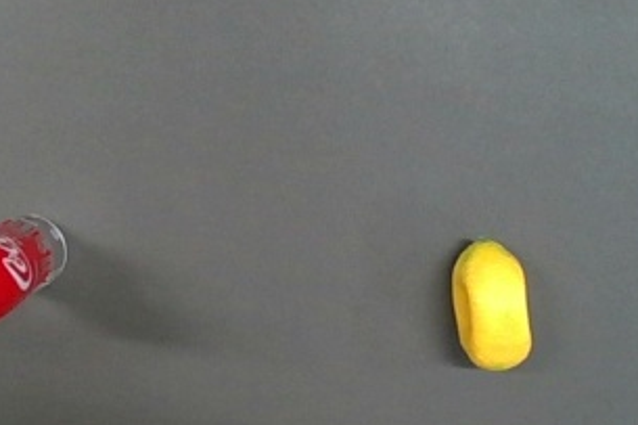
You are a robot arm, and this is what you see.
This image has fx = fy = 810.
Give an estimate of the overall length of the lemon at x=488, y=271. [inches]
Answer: 3.3
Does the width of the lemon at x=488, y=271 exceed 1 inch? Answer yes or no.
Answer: yes
